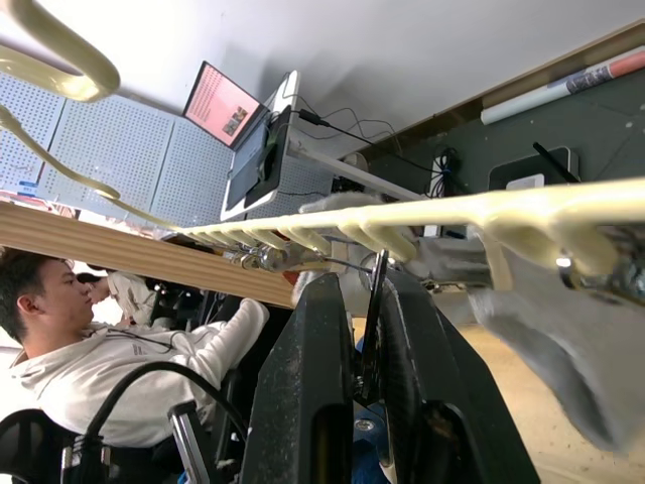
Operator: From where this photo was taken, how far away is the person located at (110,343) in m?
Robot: 0.974 m
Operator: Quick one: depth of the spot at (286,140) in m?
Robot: 1.058 m
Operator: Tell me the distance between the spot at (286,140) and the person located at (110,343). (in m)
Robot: 0.688 m
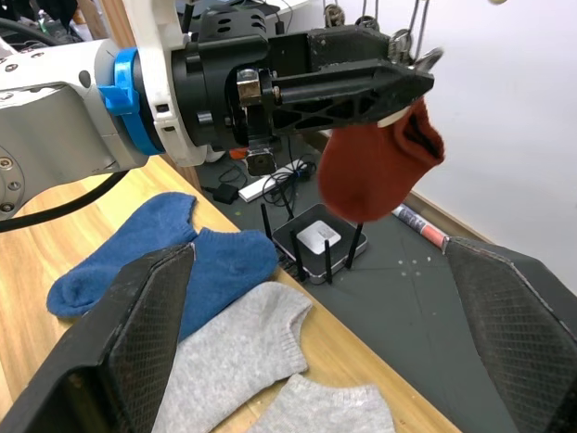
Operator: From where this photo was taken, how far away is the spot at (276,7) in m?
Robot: 0.976 m
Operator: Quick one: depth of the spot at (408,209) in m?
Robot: 1.202 m
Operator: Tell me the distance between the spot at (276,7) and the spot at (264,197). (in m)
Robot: 0.587 m
